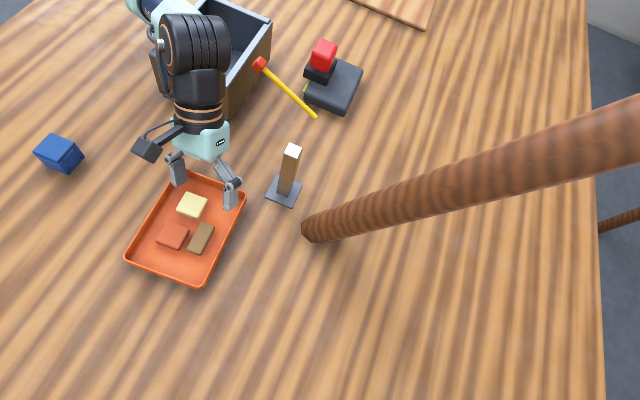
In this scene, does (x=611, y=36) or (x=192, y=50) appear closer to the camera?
(x=192, y=50)

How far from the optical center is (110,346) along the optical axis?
496 millimetres

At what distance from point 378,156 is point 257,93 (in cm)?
29.1

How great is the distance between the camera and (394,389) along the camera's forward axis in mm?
546

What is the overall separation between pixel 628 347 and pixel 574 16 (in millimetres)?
1389

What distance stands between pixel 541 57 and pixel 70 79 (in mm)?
1185

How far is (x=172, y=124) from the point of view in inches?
19.33

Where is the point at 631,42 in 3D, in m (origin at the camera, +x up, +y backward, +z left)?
(1.190, -2.637, -2.353)

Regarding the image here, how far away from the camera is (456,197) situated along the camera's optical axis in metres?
0.392

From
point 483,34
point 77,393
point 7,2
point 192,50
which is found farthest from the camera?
point 7,2

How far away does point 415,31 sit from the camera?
0.947 metres

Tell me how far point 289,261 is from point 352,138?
30.3 centimetres

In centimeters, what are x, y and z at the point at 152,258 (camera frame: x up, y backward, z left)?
(-9.3, -55.6, 26.7)

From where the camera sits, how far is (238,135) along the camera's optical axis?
0.692 metres

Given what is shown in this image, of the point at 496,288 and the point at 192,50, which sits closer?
the point at 192,50

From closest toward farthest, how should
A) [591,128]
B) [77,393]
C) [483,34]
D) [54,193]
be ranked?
[591,128] < [77,393] < [54,193] < [483,34]

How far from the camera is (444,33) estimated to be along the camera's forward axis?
0.969 meters

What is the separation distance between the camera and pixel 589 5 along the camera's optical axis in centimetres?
253.9

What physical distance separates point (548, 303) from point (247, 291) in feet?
1.851

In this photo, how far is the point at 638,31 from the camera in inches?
101.11

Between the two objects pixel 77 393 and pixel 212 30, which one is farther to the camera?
pixel 77 393

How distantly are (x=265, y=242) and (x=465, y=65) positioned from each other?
2.363 feet

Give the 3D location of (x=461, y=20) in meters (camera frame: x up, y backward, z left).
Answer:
(0.520, -1.012, -0.410)
